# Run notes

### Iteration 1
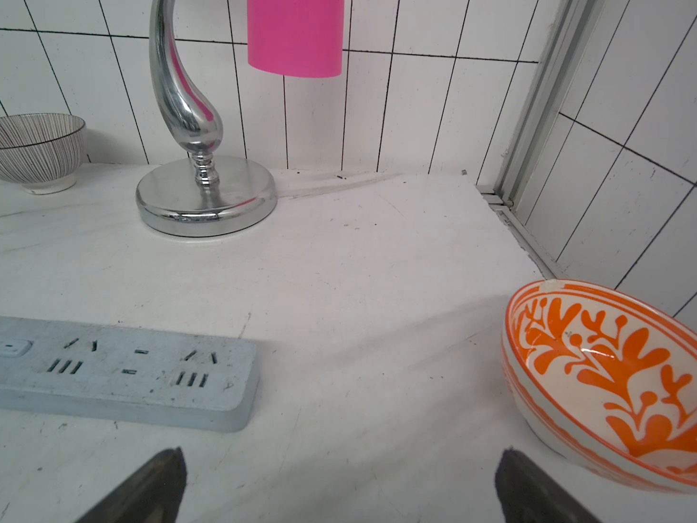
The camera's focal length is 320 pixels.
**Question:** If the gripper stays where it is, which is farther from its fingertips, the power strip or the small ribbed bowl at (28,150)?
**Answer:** The small ribbed bowl


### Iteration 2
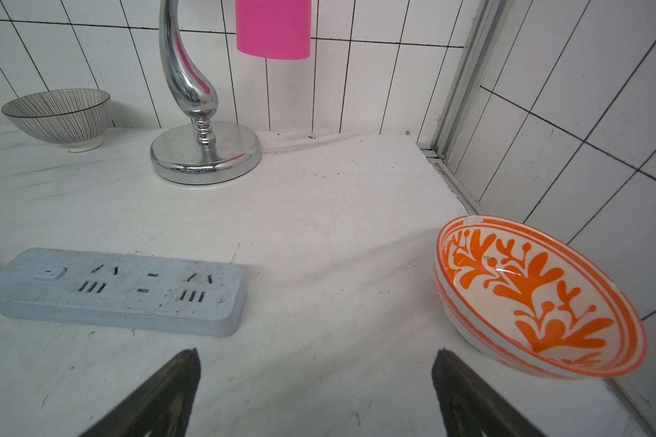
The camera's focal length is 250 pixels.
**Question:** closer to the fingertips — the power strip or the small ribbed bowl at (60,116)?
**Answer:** The power strip

